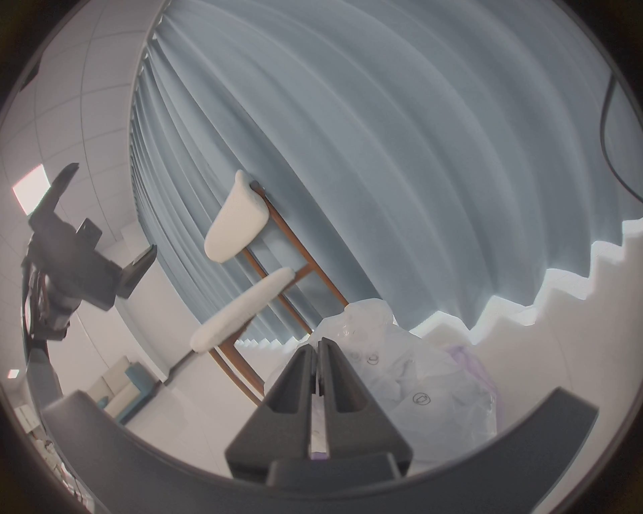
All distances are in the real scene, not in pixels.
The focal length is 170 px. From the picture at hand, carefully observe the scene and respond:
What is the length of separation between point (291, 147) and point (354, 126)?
0.627 ft

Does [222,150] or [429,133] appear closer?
[429,133]

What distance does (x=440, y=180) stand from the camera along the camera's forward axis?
321mm

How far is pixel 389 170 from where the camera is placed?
313 mm

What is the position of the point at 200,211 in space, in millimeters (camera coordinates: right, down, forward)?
(-645, -247, 797)

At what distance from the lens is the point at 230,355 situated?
0.997 ft

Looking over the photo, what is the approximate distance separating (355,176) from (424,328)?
20.89 inches

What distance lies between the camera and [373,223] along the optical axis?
0.453 m

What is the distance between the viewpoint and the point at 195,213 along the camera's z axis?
822 millimetres

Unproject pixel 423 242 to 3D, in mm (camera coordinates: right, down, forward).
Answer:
(243, -36, 371)

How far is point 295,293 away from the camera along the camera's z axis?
2.515ft

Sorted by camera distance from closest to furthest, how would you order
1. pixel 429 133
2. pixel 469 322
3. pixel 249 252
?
pixel 429 133 < pixel 469 322 < pixel 249 252

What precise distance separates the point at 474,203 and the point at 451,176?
78 millimetres

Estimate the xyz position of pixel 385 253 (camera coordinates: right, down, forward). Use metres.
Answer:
(0.183, -0.013, 0.466)

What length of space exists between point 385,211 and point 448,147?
0.221m

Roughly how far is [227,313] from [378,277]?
39.8 centimetres

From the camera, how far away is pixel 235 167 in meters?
0.624

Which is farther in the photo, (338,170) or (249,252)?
(249,252)

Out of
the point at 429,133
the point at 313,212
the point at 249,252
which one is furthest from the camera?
the point at 249,252

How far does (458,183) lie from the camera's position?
0.305 m

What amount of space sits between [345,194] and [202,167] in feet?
2.349

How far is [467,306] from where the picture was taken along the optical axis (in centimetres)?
34.6

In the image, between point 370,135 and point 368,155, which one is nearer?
point 370,135
